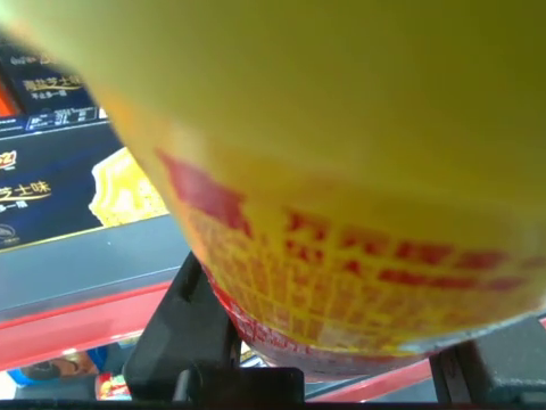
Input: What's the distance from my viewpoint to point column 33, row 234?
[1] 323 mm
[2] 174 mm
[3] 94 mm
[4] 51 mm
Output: 1
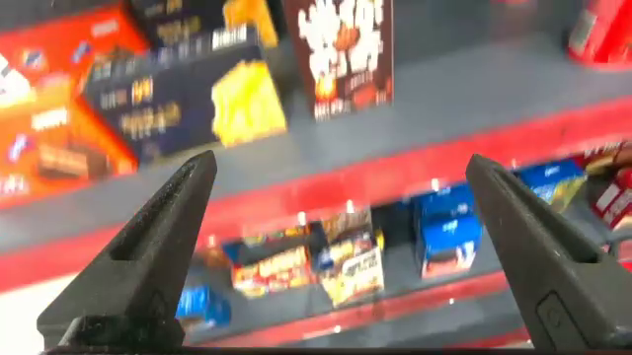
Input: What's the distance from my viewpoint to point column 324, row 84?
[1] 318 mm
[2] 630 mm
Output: 1
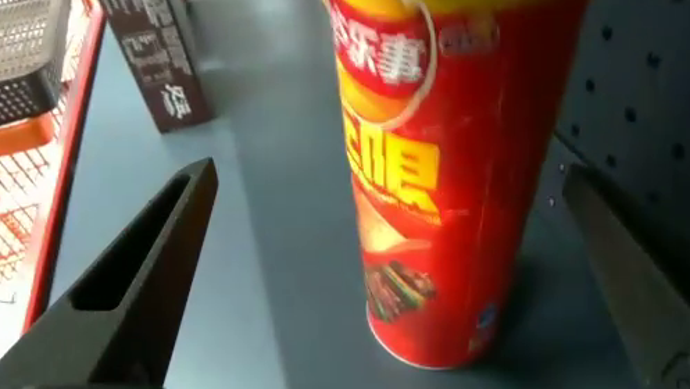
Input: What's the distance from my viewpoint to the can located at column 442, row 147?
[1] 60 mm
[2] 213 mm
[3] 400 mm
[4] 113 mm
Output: 4
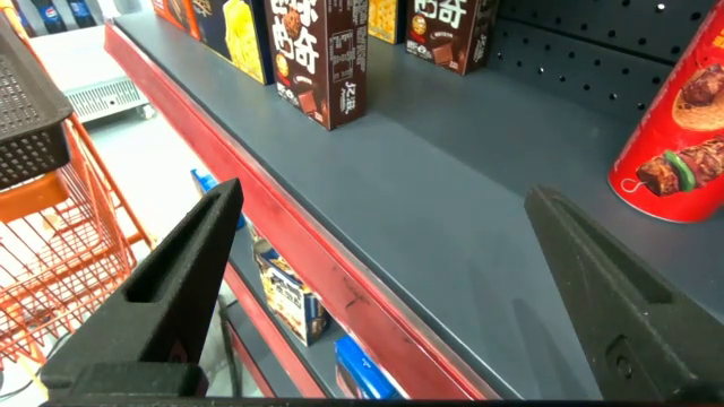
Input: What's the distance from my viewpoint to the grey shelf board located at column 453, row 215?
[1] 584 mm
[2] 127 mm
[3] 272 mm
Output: 3
